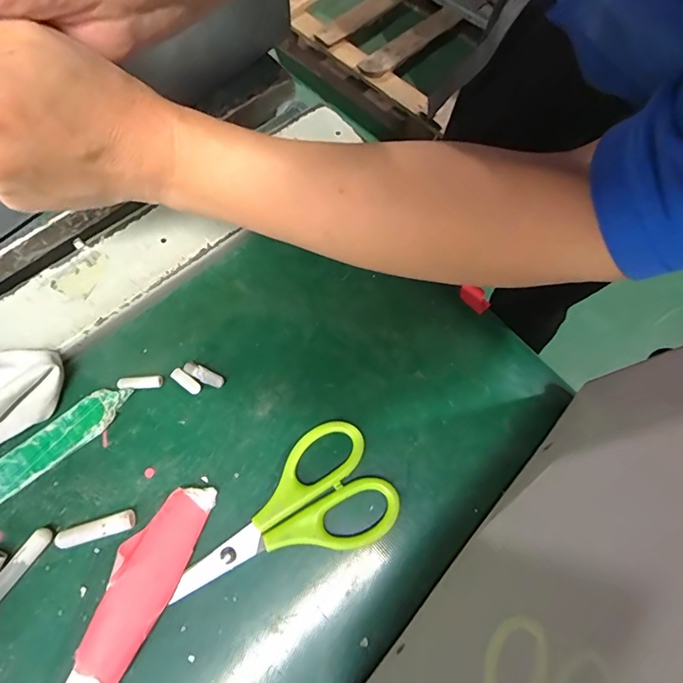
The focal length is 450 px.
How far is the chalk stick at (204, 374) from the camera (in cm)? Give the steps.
Edge pixels: (184, 364), (222, 385)
Actual span ≈ 2.3 cm
Span in the image = √((222 - 184)² + (385 - 364)²) = 43 px
Distance = focal length × actual span / span in the image = 450 × 2.3 / 43 = 24.1 cm
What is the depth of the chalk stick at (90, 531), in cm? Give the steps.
Edge pixels: (53, 543), (135, 517)
Actual span ≈ 3.9 cm
Span in the image = √((135 - 53)² + (543 - 517)²) = 86 px
Distance = focal length × actual span / span in the image = 450 × 3.9 / 86 = 20.4 cm
